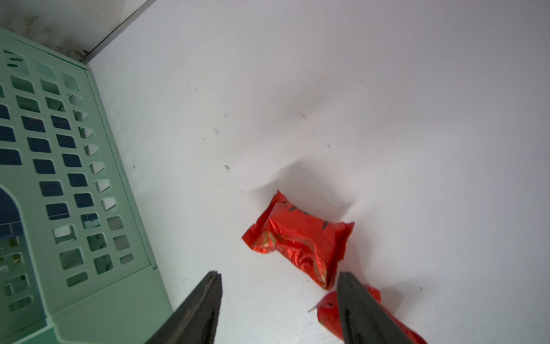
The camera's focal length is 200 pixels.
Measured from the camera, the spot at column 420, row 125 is six inches away.
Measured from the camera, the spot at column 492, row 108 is six inches away.
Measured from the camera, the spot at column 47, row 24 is nine inches away.
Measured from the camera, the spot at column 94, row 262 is seven inches away.
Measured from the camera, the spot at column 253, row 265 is eight inches away.
